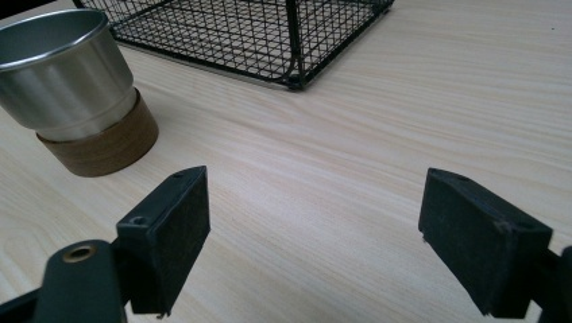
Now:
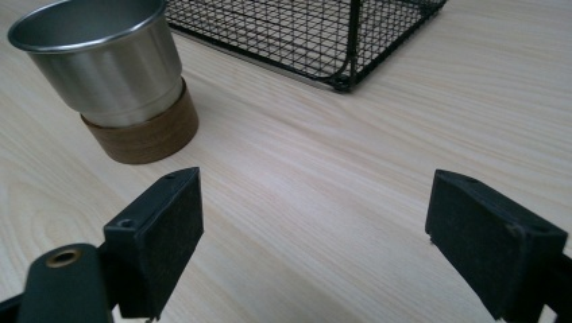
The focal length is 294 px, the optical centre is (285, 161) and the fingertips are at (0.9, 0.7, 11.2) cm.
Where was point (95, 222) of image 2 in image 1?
[54, 235]
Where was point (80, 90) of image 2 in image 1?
[29, 107]
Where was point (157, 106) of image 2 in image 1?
[110, 117]
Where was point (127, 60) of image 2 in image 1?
[72, 73]
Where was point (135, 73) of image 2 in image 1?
[83, 85]
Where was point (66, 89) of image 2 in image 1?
[15, 107]
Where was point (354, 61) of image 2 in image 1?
[300, 59]
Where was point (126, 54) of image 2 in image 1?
[70, 67]
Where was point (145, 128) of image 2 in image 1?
[99, 139]
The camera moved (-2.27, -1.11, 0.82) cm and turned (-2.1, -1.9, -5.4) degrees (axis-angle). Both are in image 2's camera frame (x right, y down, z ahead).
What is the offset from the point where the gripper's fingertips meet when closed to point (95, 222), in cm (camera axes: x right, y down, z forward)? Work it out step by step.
In image 1: (54, 235)
Lens distortion: small
Corrected for the turn = (54, 235) rotated by (2.1, 1.9, 5.4) degrees = (66, 201)
Shift in x = 66 - 95 = -29 px
Pixels from centre = 66 - 285 = -219 px
Depth = (focal length * move right - pixels from centre * move ahead) / shift = (294 * (-2.27) - (-219) * 0.82) / (-29) = (-667.38 - (-179.58)) / (-29) = -487.8 / (-29) = 16.8 cm
Right of the camera ~ -11.0 cm
Down from the camera ~ 3.6 cm
From the fingertips = (right, down, depth) - fingertips = (-11.0, 3.6, 16.8) - (0.9, 0.7, 11.2) = (-11.9, 2.9, 5.6) cm
Between the fingers? no
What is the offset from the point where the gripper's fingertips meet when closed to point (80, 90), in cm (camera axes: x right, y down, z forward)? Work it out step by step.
In image 1: (29, 107)
Lens distortion: small
Corrected for the turn = (29, 107) rotated by (2.1, 1.9, 5.4) degrees = (50, 74)
Shift in x = 50 - 80 = -30 px
Pixels from centre = 50 - 285 = -235 px
Depth = (focal length * move right - pixels from centre * move ahead) / shift = (294 * (-2.27) - (-235) * 0.82) / (-30) = (-667.38 - (-192.7)) / (-30) = -474.68 / (-30) = 15.8 cm
Right of the camera = (x - centre x) * depth / focal length = (80 - 285) * 15.8 / 294 = -11.0 cm
Down from the camera = (y - centre y) * depth / focal length = (90 - 161) * 15.8 / 294 = -3.8 cm
From the fingertips = (right, down, depth) - fingertips = (-11.0, -3.8, 15.8) - (0.9, 0.7, 11.2) = (-11.9, -4.5, 4.6) cm
Between the fingers? no
